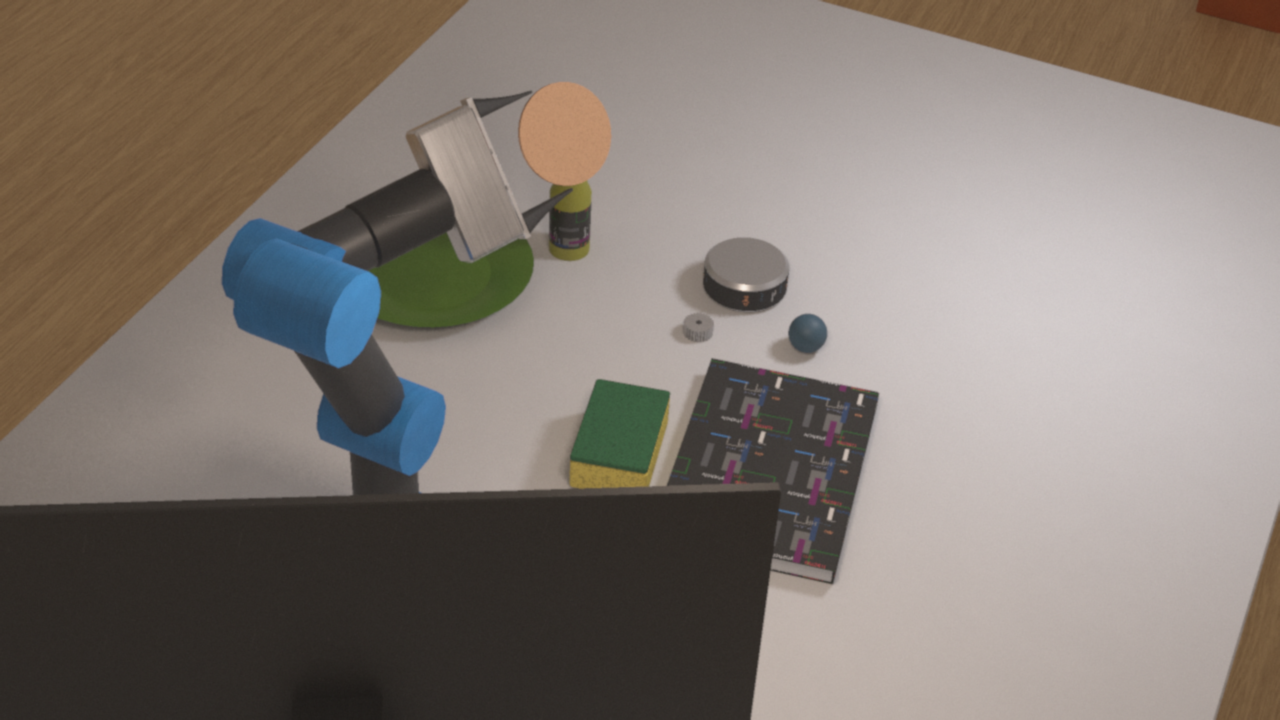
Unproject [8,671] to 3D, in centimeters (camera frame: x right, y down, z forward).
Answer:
(-37.5, 18.5, 115.2)

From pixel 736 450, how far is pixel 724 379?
0.096m

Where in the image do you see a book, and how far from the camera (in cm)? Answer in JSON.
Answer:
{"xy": [785, 448], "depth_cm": 176.0}

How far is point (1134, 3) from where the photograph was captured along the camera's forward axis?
422.5 centimetres

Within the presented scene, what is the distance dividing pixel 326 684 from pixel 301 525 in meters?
0.140

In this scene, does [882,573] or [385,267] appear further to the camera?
[385,267]

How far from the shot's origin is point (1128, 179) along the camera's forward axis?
213.3 centimetres

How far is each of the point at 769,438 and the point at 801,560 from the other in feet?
0.497

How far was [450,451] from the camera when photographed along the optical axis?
1761mm

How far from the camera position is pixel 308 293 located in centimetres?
134.9

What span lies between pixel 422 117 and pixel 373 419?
2.386 feet

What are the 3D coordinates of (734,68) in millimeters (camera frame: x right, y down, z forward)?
(110, -341, 2265)

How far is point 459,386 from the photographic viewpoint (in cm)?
182.8

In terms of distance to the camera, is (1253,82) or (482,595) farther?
(1253,82)

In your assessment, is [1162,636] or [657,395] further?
[657,395]

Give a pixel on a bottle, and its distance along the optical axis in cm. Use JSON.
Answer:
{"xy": [570, 222], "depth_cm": 194.5}

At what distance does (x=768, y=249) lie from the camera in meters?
1.951

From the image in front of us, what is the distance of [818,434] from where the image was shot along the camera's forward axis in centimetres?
177.6

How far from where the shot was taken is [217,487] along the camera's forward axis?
1.713 m
